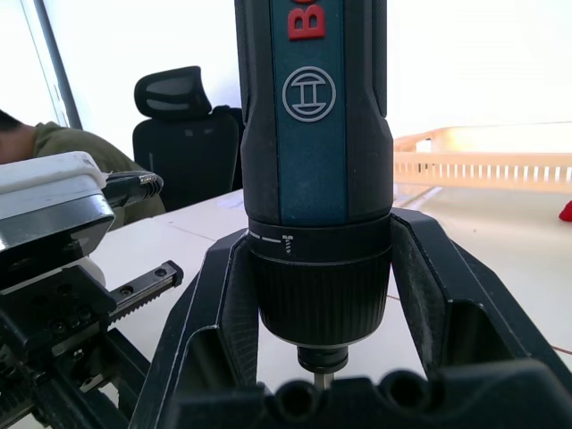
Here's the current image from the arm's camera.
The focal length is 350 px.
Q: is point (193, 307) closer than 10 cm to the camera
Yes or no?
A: yes
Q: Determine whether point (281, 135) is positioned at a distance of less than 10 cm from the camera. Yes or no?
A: yes
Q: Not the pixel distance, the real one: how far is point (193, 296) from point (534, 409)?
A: 5.6 cm
